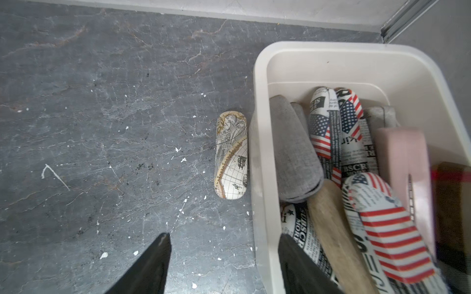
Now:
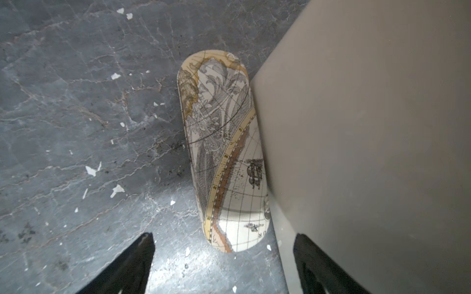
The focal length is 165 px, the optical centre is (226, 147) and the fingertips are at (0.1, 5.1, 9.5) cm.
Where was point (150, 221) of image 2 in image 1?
[192, 177]
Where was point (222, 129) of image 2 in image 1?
[230, 140]
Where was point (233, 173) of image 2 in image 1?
[231, 159]
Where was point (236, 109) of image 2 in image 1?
[238, 134]
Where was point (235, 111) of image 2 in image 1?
[237, 134]
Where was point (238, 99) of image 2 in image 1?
[239, 130]
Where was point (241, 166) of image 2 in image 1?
[235, 157]
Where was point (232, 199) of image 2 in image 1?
[228, 170]
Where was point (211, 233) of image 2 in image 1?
[217, 184]
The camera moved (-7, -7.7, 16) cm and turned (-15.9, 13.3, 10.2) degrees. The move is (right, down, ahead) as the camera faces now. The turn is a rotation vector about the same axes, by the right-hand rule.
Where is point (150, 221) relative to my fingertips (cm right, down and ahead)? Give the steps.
Same point in image 1: (192, 177)
Lens distortion: small
Without the rotation = (192, 177) rotated by (15.9, -13.3, -10.2) degrees = (152, 141)
Shift in y = 141 - 221 = -80 px
Pixels from centre = 141 - 147 = -6 px
Depth = (focal length × move down - pixels from centre × move ahead) / shift = (165 × (-7.7) - (-6) × 16) / (-80) = (-1270.5 - (-96)) / (-80) = -1174.5 / (-80) = 14.7 cm
Right of the camera ≈ -6.8 cm
Down from the camera ≈ 6.1 cm
Offset = (right, down, depth) - fingertips = (-6.8, 6.1, 14.7) - (0.1, 5.1, 9.5) = (-6.9, 1.0, 5.2) cm
Between the fingers? no
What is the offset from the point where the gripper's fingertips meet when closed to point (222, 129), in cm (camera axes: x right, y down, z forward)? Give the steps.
Same point in image 1: (230, 140)
Lens distortion: small
Without the rotation = (230, 140) rotated by (15.9, -13.3, -10.2) degrees = (185, 95)
Shift in x = 185 - 222 = -37 px
Pixels from centre = 185 - 226 = -41 px
Depth = (focal length × move right - pixels from centre × move ahead) / shift = (165 × (-7) - (-41) × 16) / (-37) = (-1155 - (-656)) / (-37) = -499 / (-37) = 13.5 cm
Right of the camera ≈ -0.3 cm
Down from the camera ≈ -1.3 cm
Offset = (right, down, depth) - fingertips = (-0.3, -1.3, 13.5) - (0.1, 5.1, 9.5) = (-0.4, -6.4, 4.0) cm
Between the fingers? no
